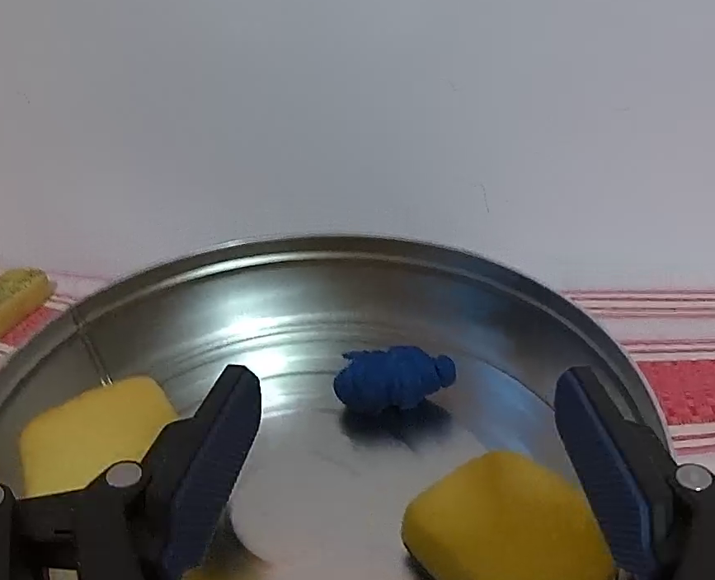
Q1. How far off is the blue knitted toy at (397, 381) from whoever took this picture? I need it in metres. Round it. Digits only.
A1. 0.23

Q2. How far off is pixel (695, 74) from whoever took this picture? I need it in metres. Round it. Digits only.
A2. 0.25

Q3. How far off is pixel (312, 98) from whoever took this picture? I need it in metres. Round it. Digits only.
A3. 0.29

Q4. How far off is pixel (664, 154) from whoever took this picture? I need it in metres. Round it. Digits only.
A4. 0.28

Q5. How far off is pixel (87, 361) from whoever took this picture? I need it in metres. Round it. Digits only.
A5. 0.24

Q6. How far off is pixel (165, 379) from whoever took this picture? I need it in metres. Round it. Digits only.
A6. 0.26

